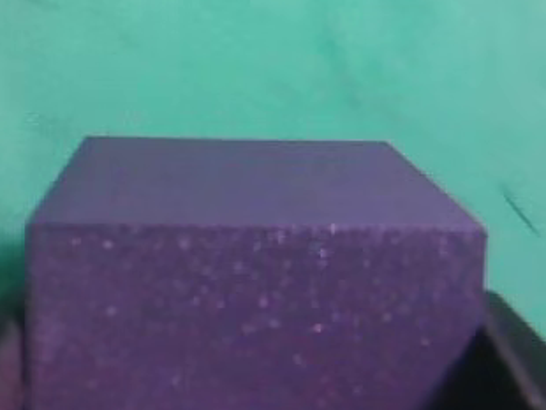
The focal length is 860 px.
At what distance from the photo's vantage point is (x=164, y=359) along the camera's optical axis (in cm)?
10.4

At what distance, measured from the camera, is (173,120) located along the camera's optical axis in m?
0.209

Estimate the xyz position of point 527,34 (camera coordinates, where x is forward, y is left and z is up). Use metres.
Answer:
(0.211, -0.062, 0.042)

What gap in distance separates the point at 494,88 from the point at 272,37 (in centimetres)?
5.7

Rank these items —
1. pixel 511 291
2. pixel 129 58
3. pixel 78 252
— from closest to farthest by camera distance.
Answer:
pixel 78 252 → pixel 129 58 → pixel 511 291

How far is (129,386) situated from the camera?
0.343 feet

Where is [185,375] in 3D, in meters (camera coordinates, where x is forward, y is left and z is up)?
(0.105, 0.010, -0.020)

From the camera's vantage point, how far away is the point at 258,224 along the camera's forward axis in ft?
0.336

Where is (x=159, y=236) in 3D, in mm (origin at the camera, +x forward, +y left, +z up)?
(101, 13, -4)

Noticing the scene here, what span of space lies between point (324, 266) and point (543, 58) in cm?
13.3

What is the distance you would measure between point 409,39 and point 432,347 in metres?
0.118

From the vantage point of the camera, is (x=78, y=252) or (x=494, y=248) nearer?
(x=78, y=252)

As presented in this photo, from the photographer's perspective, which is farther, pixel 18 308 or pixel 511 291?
pixel 511 291

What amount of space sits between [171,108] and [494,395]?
0.124 metres

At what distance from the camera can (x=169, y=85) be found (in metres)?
0.206

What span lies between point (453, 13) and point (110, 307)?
0.136 meters

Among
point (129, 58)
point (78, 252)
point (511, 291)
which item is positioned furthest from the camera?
point (511, 291)

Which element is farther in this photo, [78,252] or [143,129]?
[143,129]

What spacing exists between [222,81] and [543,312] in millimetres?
103

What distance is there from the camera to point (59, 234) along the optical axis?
0.331 ft

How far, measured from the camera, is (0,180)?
0.687ft

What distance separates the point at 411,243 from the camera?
0.342 ft

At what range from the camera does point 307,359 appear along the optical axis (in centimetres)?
10.5
